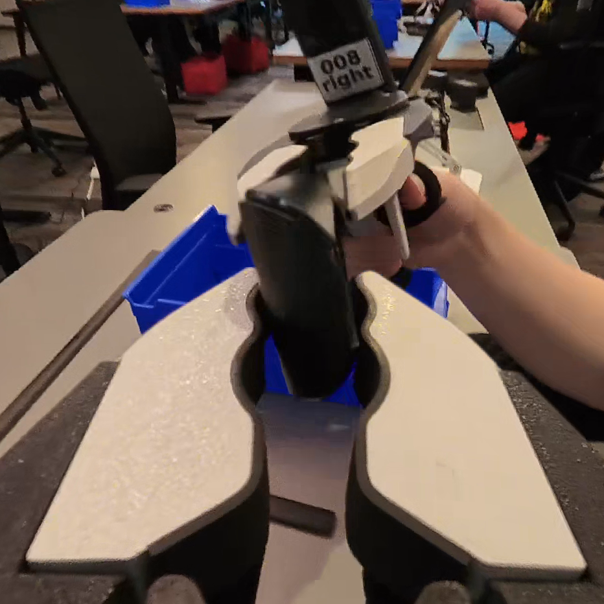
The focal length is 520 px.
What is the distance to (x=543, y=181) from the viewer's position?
7.925ft

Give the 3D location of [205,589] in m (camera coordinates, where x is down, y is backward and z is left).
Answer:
(0.040, -0.072, 0.013)

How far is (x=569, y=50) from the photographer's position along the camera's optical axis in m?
1.893

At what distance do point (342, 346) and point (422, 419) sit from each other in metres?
0.031

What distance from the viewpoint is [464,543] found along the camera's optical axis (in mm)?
64

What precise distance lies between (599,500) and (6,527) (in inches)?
3.06

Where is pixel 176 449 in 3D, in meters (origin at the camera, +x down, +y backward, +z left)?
(0.022, -0.077, 0.018)

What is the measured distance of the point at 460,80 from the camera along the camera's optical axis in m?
1.575

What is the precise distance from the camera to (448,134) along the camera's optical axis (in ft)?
4.360

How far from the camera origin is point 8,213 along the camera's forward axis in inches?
98.16

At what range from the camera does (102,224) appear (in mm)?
847

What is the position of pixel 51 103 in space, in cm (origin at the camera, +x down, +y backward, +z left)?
(-166.7, -446.8, 208.3)

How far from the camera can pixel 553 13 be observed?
1.824m

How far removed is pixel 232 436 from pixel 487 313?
33.9 cm

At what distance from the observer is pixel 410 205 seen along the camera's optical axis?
1.044 ft
